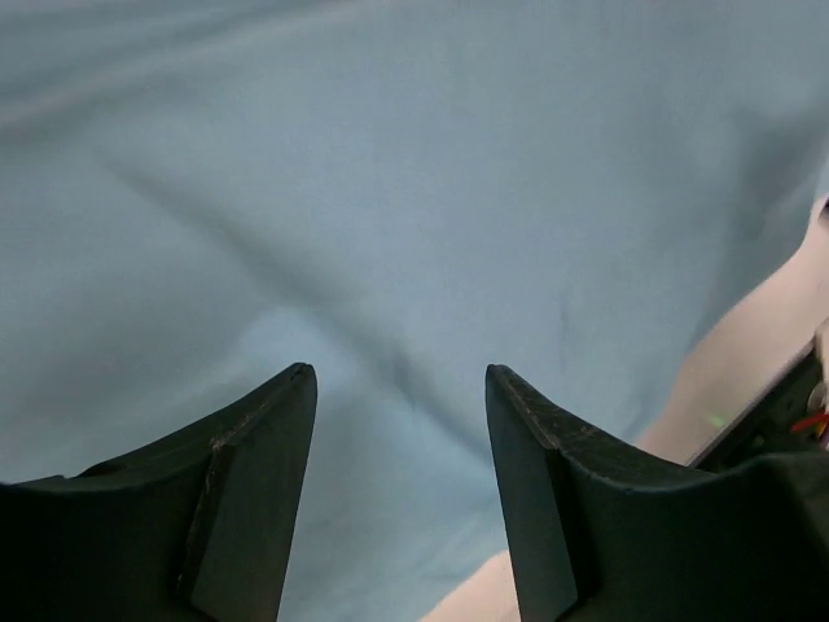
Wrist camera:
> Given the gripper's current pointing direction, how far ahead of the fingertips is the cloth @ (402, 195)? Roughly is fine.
8 centimetres
